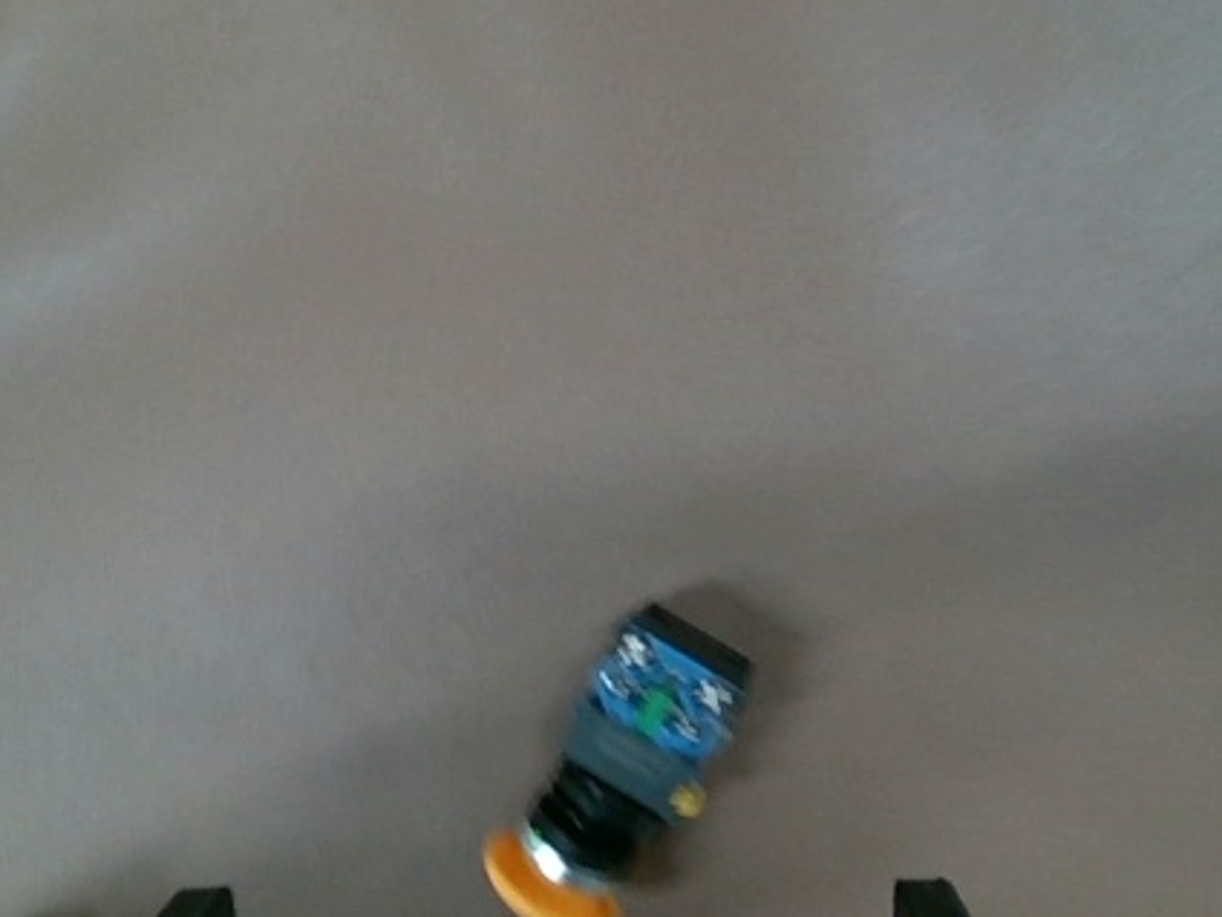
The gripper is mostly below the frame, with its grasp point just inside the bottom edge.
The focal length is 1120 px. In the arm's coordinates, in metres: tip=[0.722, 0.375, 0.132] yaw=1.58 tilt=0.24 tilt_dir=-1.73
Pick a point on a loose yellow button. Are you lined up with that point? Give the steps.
Loose yellow button: at (621, 780)
Where the gripper would land: (698, 711)
Error right in the picture ≈ -0.019 m
Error up in the picture ≈ -0.018 m
Picture right, in the arm's axes = (cos(yaw), sin(yaw)) = (cos(1.58), sin(1.58)) = (-0.009, 1.000)
Picture up, in the arm's axes = (-sin(yaw), cos(yaw)) = (-1.000, -0.009)
Move = error right × picture right + error up × picture up = -0.019 × (-0.009, 1.000) + (-0.018) × (-1.000, -0.009) = (0.018, -0.019) m
Goal = tip + move = (0.722, 0.375) + (0.018, -0.019) = (0.740, 0.356) m
Distance to move = √(0.018² + (-0.019)²) = 0.026 m
Lined up (within 0.02 m)? 0.026 ≥ 0.02, so no
